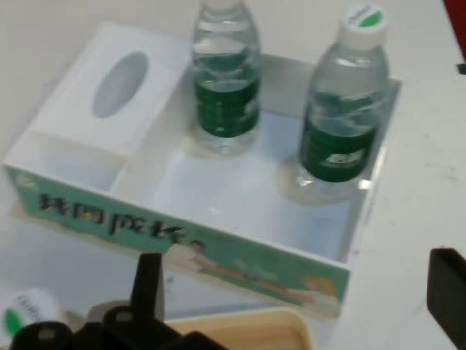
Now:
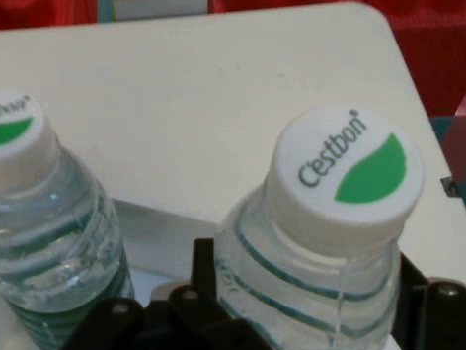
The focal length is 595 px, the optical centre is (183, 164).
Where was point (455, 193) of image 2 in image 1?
[465, 72]
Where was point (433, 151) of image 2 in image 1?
[454, 51]
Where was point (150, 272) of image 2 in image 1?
[266, 110]
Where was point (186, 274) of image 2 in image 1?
[288, 110]
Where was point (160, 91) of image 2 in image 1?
[272, 15]
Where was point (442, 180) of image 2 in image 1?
[458, 65]
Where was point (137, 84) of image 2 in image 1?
[257, 11]
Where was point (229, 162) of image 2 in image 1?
[317, 55]
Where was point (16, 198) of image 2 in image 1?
[221, 17]
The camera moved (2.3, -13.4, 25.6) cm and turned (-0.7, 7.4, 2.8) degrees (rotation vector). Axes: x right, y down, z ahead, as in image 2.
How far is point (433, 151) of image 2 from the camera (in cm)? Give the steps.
Same point in image 1: (454, 51)
Lens distortion: small
Without the rotation = (454, 51) rotated by (0.7, -7.4, -2.8) degrees = (361, 38)
Shift in y = 38 − 151 = -113 px
Pixels from centre = 38 − 164 = -126 px
Depth = (focal length × move down − pixels from centre × move ahead) ÷ shift = (595 × (-13.4) − (-126) × 25.6) ÷ (-113) = (-7973 − (-3225.6)) ÷ (-113) = -4747.4 ÷ (-113) = 42.0 cm
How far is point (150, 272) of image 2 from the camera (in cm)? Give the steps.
Same point in image 1: (266, 110)
Lens distortion: small
Without the rotation = (266, 110) rotated by (0.7, -7.4, -2.8) degrees = (186, 101)
Shift in y = 101 − 272 = -171 px
Pixels from centre = 101 − 164 = -63 px
Depth = (focal length × move down − pixels from centre × move ahead) ÷ shift = (595 × (-13.4) − (-63) × 25.6) ÷ (-171) = (-7973 − (-1612.8)) ÷ (-171) = -6360.2 ÷ (-171) = 37.2 cm
